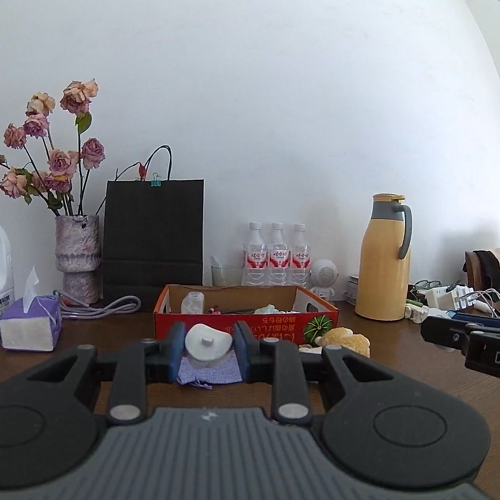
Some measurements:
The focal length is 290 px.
### Which side of the photo is the purple tissue pack not on, right or left?
Right

### Reading the picture as a north-up map, is the purple tissue pack further north than the vase?
No

### Dragging both straight at the camera, does the vase reach it before the purple tissue pack?
No

### In a depth map from this camera where larger values mean farther, would the purple tissue pack have a smaller value than the vase?
Yes

